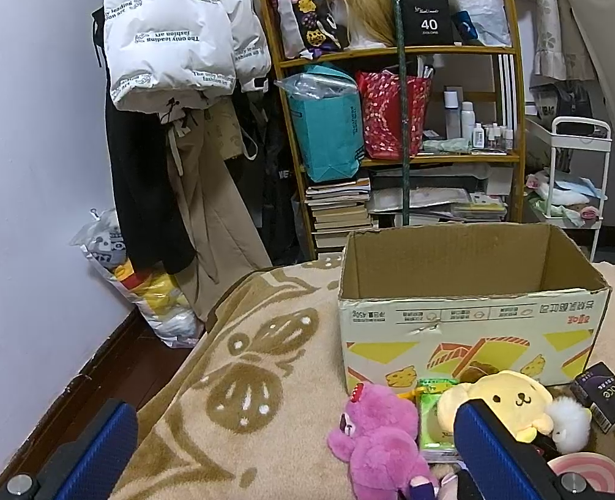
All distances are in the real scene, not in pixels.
Straight-line distance, point (x=440, y=185) to point (x=292, y=321): 83 centimeters.
Straight-line distance, point (x=79, y=288) to point (x=465, y=270): 105 centimeters.
Straight-line distance, point (x=14, y=390) to point (x=578, y=421): 116 centimeters.
Point (x=292, y=321) sits 48 centimeters from the camera.
Depth comparison of point (x=578, y=421) and point (x=14, y=390): the farther is point (x=14, y=390).
The front-to-back separation from point (x=465, y=270) back to point (x=440, y=185) is 71 centimeters.
